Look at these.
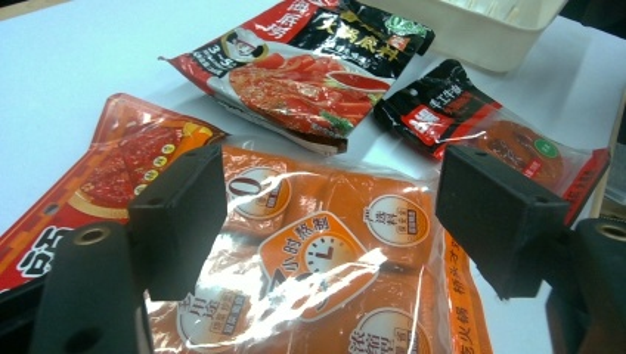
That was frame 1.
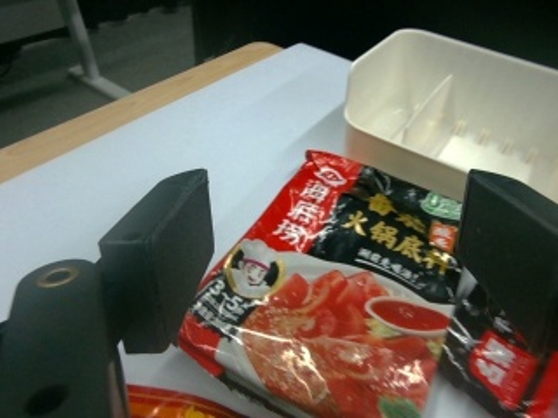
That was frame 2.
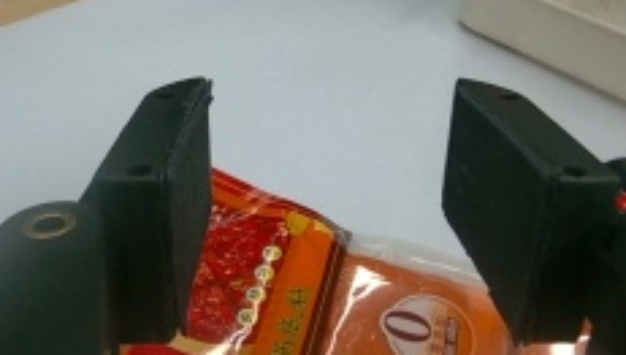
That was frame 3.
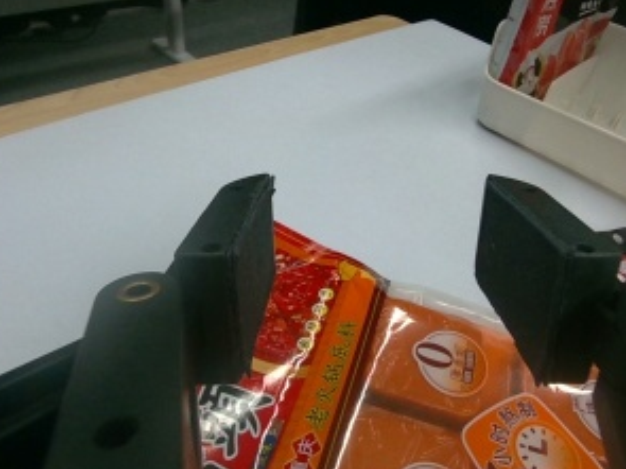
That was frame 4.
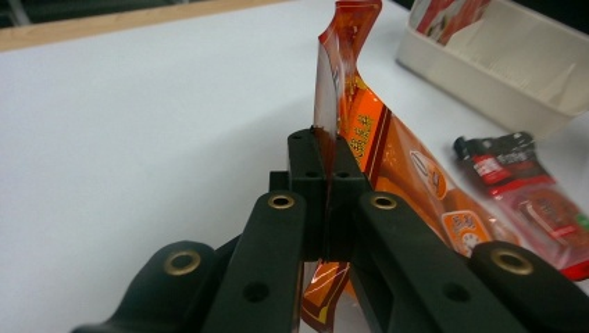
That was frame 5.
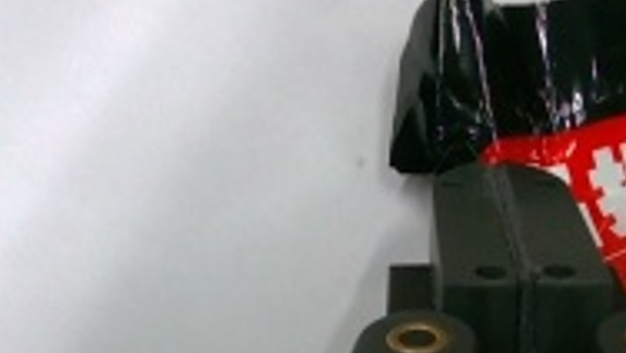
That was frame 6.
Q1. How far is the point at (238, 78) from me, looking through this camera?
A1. ~5.1 inches.

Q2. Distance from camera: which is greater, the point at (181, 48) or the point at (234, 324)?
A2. The point at (181, 48).

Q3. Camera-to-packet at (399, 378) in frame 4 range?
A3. ~8.5 inches.

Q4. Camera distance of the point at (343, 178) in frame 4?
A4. ~14.0 inches.

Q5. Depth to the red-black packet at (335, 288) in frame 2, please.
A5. ~9.3 inches.

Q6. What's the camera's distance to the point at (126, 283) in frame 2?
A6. ~3.0 inches.

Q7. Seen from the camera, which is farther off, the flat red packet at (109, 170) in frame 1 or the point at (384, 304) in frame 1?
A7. The flat red packet at (109, 170) in frame 1.

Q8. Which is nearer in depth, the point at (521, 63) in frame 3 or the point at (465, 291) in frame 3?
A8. The point at (465, 291) in frame 3.

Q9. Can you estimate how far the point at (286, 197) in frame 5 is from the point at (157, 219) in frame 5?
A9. ~6.2 inches.

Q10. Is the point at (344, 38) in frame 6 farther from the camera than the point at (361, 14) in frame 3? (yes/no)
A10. No.

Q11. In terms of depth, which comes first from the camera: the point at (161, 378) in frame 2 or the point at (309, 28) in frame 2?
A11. The point at (161, 378) in frame 2.

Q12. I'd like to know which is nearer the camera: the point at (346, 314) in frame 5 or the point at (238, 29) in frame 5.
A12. The point at (346, 314) in frame 5.

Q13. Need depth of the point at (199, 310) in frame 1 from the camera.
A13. ~5.7 inches.

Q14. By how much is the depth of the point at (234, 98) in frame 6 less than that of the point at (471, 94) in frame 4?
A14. 14.2 inches.

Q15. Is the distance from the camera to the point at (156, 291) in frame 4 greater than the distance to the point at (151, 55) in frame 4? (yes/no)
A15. No.

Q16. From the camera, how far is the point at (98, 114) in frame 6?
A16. ~5.1 inches.

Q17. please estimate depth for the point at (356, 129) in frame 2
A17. ~12.5 inches.

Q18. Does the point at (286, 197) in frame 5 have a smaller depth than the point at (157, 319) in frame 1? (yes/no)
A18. Yes.

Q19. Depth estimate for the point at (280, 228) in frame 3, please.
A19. ~11.0 inches.

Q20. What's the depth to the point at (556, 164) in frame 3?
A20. ~3.2 inches.

